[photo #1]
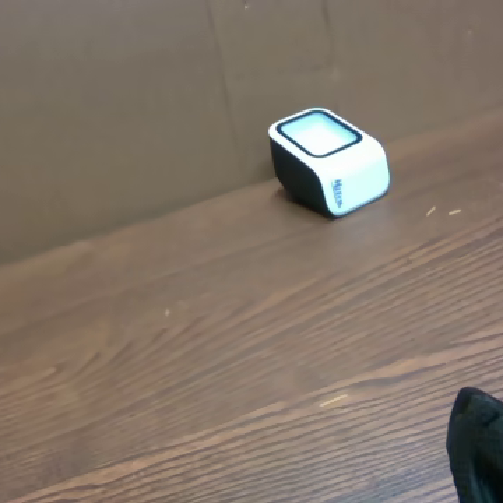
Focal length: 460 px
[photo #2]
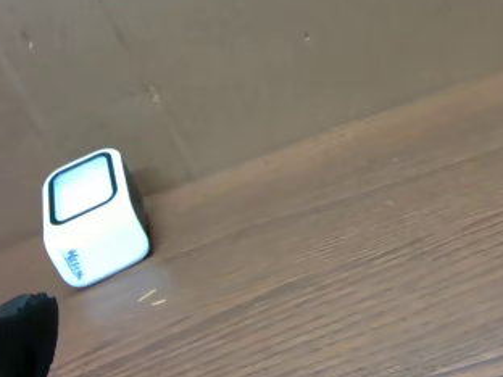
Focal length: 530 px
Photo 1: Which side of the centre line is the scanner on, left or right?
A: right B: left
A
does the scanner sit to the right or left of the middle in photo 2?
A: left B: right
A
